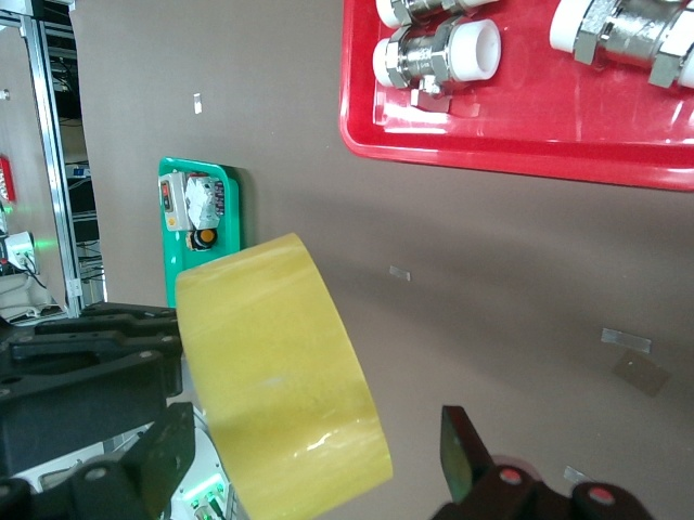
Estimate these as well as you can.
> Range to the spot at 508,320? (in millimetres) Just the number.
366
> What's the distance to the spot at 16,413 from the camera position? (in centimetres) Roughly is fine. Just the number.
17
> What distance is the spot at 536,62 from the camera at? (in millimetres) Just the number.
312
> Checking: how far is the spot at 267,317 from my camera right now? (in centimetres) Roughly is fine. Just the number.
17
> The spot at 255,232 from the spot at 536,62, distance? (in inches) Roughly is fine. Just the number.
17
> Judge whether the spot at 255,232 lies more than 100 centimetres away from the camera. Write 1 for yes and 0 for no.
0
